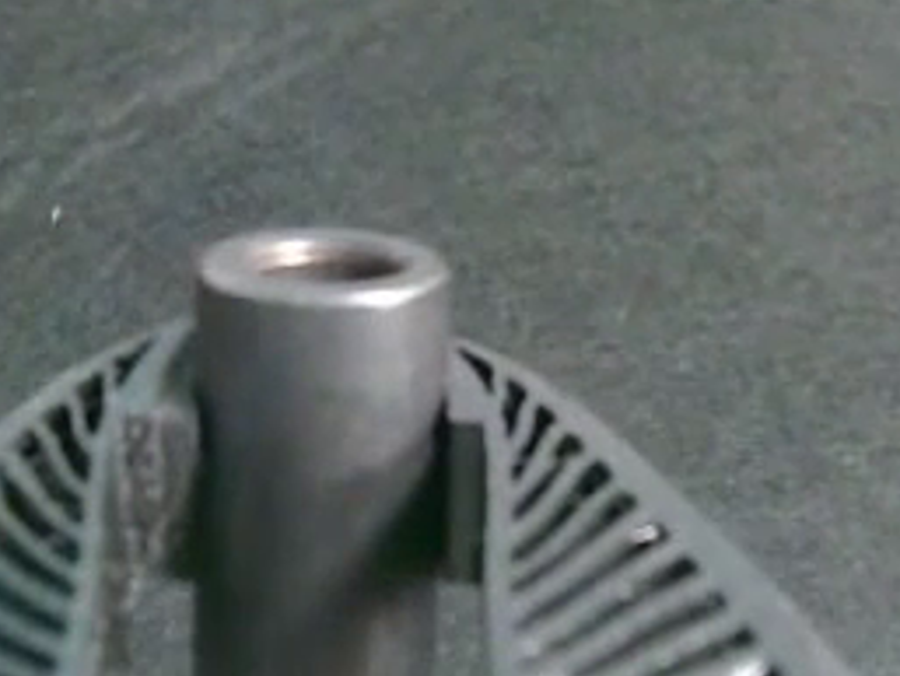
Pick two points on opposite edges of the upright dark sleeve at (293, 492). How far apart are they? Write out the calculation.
True size: about 1.9 cm
Opposite edges: (192, 489), (444, 497)
Size in the image = sqrt((444 - 192)^2 + (497 - 489)^2) = 252 px
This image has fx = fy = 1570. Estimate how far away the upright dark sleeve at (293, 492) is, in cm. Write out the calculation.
Distance from the camera = focal length * true size / size in the image = 1570 * 1.9 / 252 = 11.8 cm
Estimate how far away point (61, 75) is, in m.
0.292
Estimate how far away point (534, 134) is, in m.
0.297
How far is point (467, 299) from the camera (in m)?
0.270
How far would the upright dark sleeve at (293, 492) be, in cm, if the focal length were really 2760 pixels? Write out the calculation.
Distance from the camera = focal length * true size / size in the image = 2760 * 1.9 / 252 = 20.8 cm
